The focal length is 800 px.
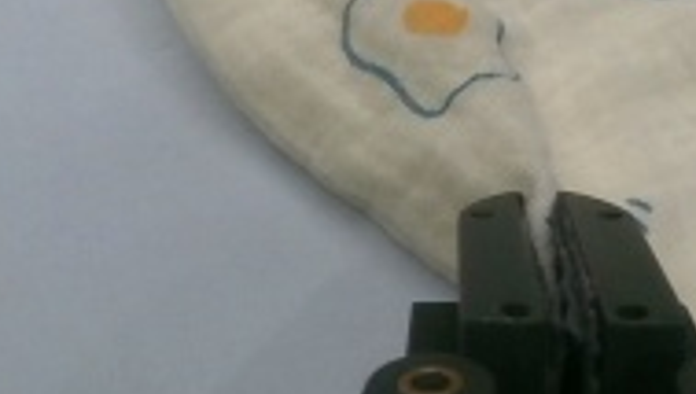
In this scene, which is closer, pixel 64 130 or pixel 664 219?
pixel 664 219

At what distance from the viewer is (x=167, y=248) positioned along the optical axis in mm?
122

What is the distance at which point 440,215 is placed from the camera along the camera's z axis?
0.108 metres

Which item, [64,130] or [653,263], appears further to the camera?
[64,130]

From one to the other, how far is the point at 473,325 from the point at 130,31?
0.091m

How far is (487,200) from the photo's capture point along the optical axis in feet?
0.344

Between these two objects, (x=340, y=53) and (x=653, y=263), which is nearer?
(x=653, y=263)

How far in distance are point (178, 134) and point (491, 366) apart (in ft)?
0.240

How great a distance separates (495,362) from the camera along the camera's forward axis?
7.7 centimetres

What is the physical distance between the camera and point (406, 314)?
11.4 centimetres

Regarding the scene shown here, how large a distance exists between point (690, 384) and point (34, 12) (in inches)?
4.86

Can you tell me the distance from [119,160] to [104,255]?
1.6cm

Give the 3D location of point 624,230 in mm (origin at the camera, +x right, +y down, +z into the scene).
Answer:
(34, 4, 94)

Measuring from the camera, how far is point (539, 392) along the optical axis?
77mm

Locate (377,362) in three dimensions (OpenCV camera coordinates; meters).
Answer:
(0.004, 0.023, 0.111)

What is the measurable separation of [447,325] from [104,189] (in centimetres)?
6.3

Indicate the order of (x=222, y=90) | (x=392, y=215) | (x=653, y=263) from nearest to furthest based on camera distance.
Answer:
1. (x=653, y=263)
2. (x=392, y=215)
3. (x=222, y=90)

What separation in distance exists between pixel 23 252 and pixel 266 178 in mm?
36

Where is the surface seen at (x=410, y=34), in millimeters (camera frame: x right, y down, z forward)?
(10, -24, 123)

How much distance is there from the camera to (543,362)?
0.252 ft

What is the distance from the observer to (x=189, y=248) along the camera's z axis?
4.81 inches

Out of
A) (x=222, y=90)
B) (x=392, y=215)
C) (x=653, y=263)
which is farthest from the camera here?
(x=222, y=90)

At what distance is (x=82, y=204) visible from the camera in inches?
5.02
